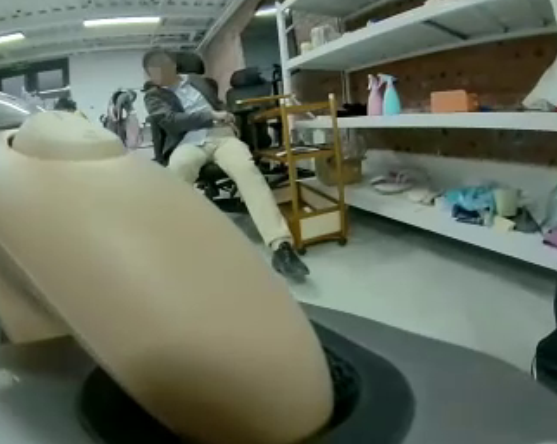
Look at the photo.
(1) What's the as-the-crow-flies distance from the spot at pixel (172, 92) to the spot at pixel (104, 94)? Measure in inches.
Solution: Approximately 157.1 inches.
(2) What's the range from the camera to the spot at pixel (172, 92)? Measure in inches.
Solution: Approximately 51.2 inches.
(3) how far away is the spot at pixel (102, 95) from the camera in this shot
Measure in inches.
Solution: Approximately 151.7 inches.
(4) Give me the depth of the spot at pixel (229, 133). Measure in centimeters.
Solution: Approximately 133.3 centimeters.
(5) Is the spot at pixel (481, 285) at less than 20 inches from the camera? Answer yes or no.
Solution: No.
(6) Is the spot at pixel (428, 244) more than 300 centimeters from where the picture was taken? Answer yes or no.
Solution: No.
